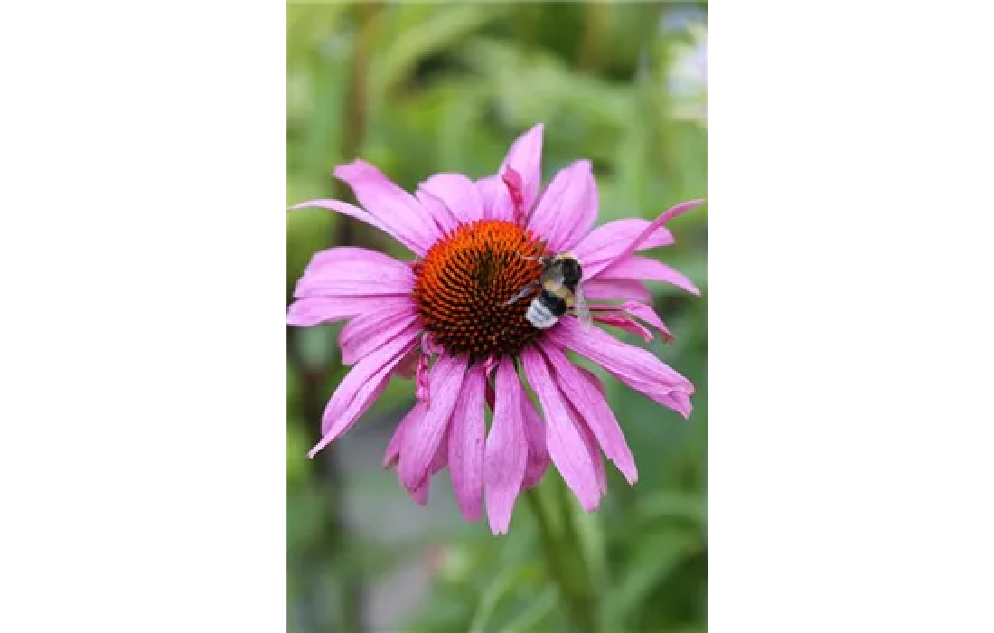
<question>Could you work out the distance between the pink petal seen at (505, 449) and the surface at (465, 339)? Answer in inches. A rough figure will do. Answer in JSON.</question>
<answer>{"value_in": 1}</answer>
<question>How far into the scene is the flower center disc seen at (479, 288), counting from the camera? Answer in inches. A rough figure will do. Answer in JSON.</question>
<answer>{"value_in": 12}</answer>
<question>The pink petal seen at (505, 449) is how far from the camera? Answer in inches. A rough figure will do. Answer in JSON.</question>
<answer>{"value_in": 12}</answer>
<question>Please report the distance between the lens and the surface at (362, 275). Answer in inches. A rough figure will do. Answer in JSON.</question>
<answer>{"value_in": 13}</answer>
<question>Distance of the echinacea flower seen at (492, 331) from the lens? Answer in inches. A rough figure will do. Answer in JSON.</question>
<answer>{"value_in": 12}</answer>
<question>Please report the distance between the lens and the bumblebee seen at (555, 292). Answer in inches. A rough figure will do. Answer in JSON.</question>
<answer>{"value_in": 12}</answer>
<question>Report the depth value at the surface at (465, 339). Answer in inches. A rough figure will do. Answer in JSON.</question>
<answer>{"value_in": 12}</answer>
